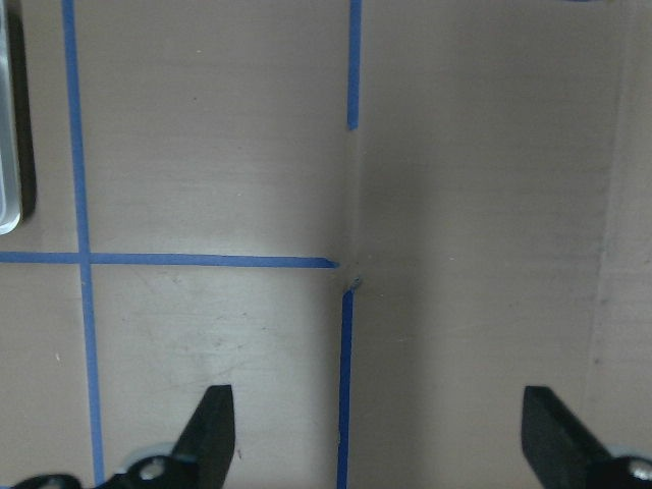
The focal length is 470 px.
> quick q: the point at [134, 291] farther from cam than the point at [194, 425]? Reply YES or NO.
YES
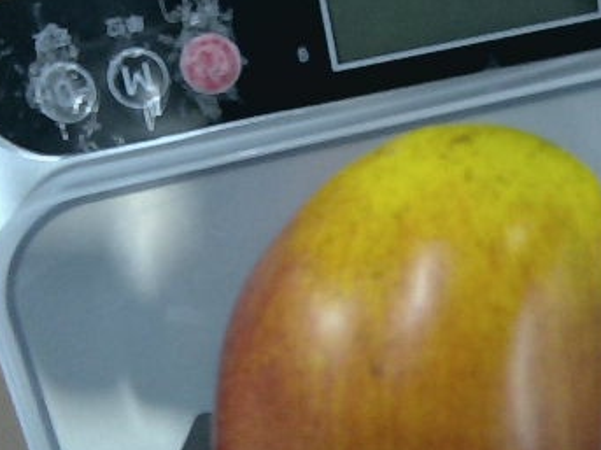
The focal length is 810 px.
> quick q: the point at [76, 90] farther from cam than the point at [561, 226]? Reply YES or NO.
YES
